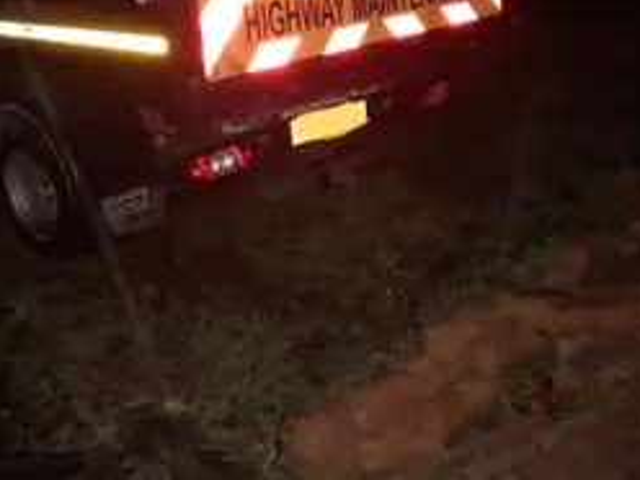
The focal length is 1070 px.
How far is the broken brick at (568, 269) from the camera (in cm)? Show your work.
Opposite edges: (579, 245), (558, 289)
Actual size ~ 19.2 cm
Size in the image = sqrt((579 - 558)**2 + (289 - 245)**2) = 49 px
Distance = focal length * actual size / size in the image = 1070 * 19.2 / 49 = 419.3 cm
